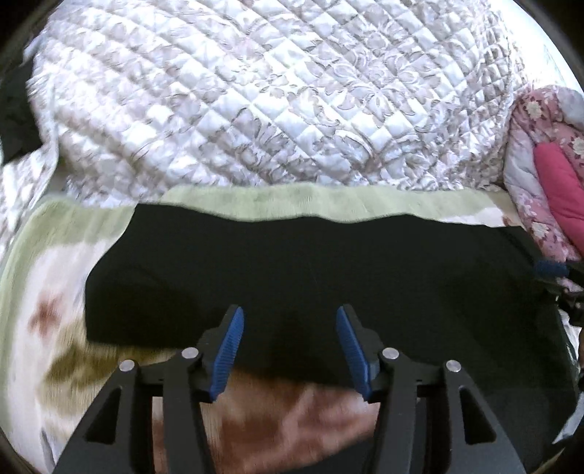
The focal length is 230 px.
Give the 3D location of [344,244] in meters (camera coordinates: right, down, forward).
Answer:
(0.051, -0.005, 0.201)

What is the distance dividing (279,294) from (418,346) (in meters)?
0.12

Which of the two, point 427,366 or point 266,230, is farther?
point 266,230

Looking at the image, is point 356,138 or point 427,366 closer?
point 427,366

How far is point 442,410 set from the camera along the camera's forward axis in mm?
46

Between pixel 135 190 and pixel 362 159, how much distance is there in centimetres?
32.3

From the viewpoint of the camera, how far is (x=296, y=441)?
0.11m

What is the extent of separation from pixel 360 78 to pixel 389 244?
214 millimetres

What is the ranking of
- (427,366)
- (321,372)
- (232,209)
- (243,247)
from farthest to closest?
1. (232,209)
2. (243,247)
3. (321,372)
4. (427,366)

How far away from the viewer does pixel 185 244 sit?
0.564 feet

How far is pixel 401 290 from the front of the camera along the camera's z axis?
0.17 m

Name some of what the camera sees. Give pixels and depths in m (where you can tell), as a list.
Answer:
- pale green blanket (55, 255)
- black pants (292, 262): 0.185 m
- quilted white bedcover (256, 91): 0.208 m

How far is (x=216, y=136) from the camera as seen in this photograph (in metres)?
0.23

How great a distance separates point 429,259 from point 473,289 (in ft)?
0.21

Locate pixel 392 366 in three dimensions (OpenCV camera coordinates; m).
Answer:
(0.037, 0.041, 0.066)

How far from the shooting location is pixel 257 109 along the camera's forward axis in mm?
219

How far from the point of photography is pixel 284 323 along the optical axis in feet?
0.49

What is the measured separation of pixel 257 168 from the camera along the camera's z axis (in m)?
0.27
